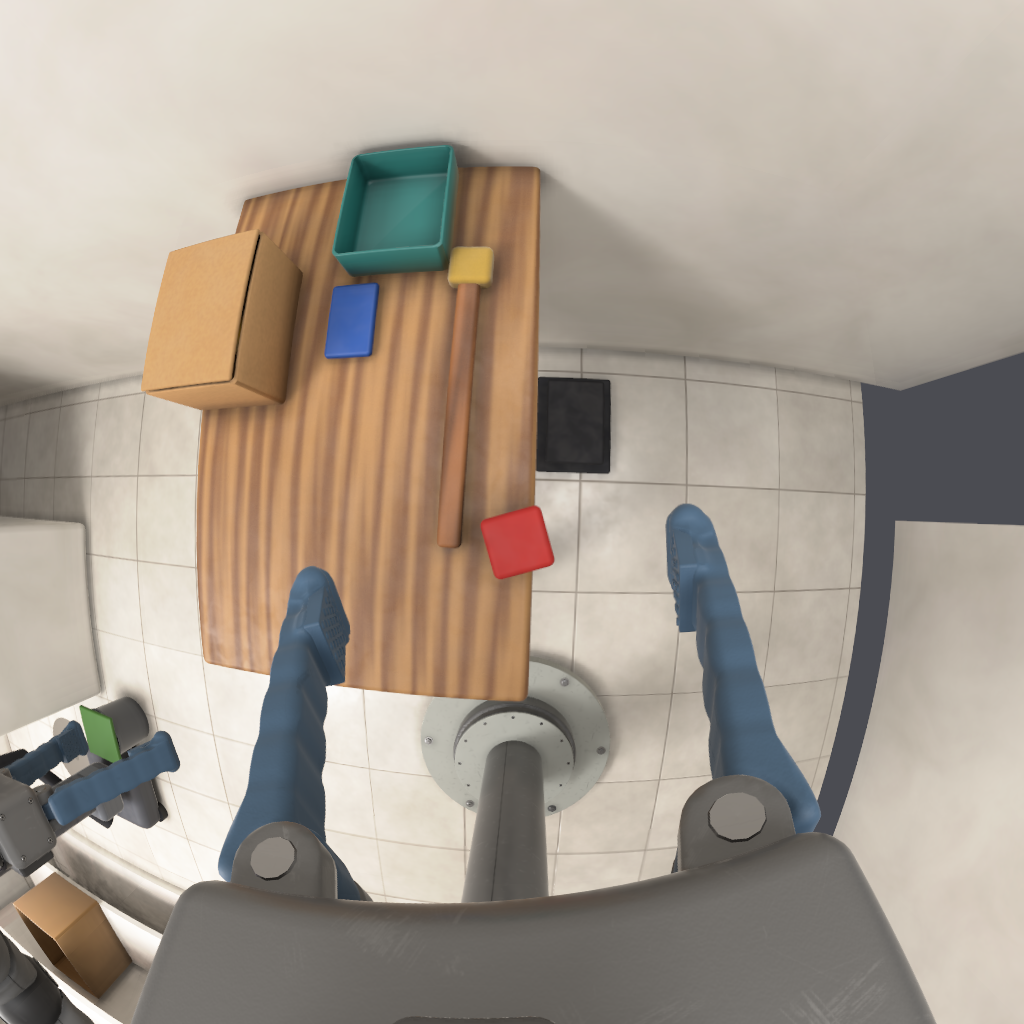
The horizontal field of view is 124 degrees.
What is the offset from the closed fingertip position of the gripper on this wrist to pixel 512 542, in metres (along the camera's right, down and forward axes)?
(0.005, 0.003, 0.230)

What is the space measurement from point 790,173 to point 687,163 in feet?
0.47

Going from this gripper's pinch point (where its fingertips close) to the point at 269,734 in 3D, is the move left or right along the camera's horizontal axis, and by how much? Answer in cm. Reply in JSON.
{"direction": "left", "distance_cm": 5.3}

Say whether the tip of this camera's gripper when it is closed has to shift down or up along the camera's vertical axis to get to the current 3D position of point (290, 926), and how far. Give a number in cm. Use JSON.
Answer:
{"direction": "down", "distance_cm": 3.0}

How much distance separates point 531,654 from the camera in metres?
1.26

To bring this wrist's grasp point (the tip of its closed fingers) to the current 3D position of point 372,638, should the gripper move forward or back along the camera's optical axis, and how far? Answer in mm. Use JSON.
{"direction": "forward", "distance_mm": 339}

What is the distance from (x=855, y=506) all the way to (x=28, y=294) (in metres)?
2.30

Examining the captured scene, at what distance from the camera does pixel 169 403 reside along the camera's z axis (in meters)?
1.29

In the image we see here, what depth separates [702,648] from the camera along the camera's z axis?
117mm

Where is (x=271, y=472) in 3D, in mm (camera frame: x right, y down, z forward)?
(-289, -47, 517)

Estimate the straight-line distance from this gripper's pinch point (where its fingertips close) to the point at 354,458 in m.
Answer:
0.39

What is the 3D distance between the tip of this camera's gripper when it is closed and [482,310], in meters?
0.42

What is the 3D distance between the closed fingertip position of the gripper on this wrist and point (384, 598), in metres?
0.37

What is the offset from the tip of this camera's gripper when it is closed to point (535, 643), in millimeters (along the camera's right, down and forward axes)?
(69, 336, 1084)

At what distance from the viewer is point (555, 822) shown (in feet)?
4.14

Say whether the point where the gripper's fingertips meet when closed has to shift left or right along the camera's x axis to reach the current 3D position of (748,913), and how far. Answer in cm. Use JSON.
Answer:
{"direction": "right", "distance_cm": 3.1}

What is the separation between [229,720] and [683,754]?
4.851 ft

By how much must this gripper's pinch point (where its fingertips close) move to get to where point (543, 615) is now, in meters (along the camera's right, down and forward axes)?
(0.090, 0.257, 1.083)

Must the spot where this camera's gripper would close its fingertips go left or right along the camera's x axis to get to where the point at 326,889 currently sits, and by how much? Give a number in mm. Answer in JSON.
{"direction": "left", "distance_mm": 26}

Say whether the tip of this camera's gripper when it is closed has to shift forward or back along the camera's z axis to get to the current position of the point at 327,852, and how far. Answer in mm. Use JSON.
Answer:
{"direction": "back", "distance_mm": 111}
